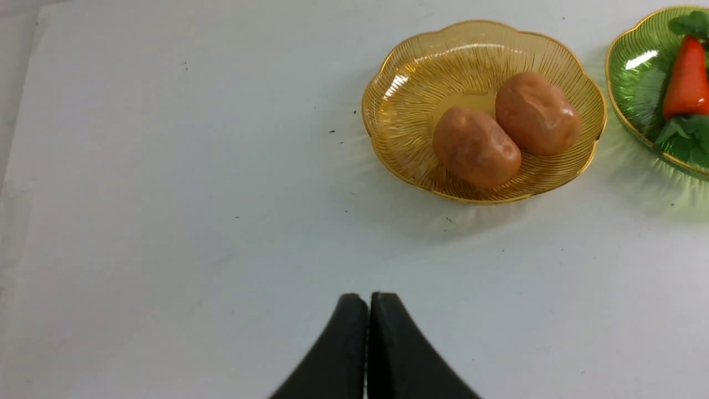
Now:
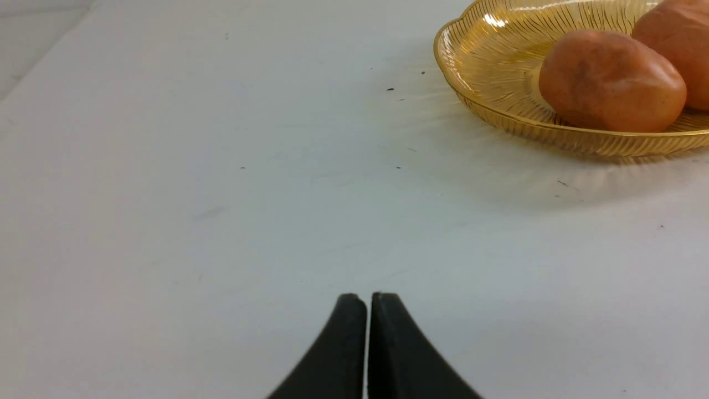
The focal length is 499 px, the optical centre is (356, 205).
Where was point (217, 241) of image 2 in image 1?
[235, 283]
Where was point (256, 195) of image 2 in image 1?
[252, 242]
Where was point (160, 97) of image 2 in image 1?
[152, 145]
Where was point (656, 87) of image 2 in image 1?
[499, 163]
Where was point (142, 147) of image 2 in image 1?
[155, 201]
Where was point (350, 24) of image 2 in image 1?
[290, 49]
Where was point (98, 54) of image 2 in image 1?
[76, 91]
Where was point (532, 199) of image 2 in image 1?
[430, 234]
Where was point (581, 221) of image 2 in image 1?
[458, 250]
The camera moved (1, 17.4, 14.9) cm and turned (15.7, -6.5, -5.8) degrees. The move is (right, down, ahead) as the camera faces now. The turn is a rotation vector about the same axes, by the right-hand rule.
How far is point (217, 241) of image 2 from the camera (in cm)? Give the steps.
In image 1: (235, 283)
Lens distortion: small
With the camera's turn undone = (235, 283) rotated by (-15.7, 6.5, 5.8) degrees = (272, 418)
Disparity in y = 418 − 241 = 177 px
Pixels from centre = 418 − 205 = 213 px
Depth = (focal length × move down − pixels from centre × move ahead) ÷ disparity = (499 × 17.4 − 213 × 14.9) ÷ 177 = (8682.6 − 3173.7) ÷ 177 = 5508.9 ÷ 177 = 31.1 cm
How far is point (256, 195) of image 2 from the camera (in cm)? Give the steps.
In image 1: (252, 242)
Lens distortion: small
With the camera's turn undone = (252, 242) rotated by (-15.7, 6.5, 5.8) degrees = (296, 375)
Disparity in y = 375 − 195 = 180 px
Pixels from centre = 375 − 205 = 170 px
Depth = (focal length × move down − pixels from centre × move ahead) ÷ disparity = (499 × 17.4 − 170 × 14.9) ÷ 180 = (8682.6 − 2533) ÷ 180 = 6149.6 ÷ 180 = 34.2 cm
